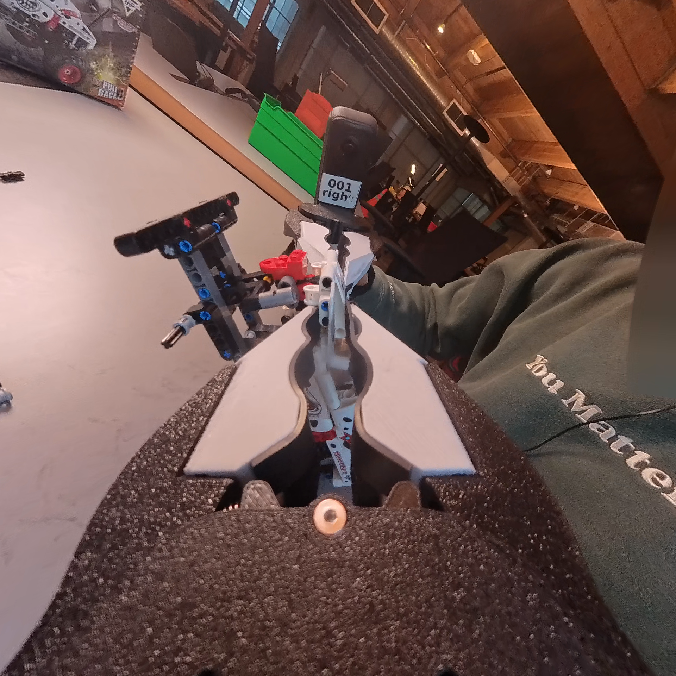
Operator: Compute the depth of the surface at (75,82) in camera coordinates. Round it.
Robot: Around 15 inches.
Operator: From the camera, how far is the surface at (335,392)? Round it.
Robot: Around 6 inches.
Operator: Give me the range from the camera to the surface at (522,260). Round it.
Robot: Around 15 inches.
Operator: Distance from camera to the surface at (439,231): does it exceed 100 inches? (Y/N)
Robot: N.
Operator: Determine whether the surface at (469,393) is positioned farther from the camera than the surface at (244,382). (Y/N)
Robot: Y.
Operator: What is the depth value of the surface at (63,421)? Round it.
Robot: Around 6 inches.
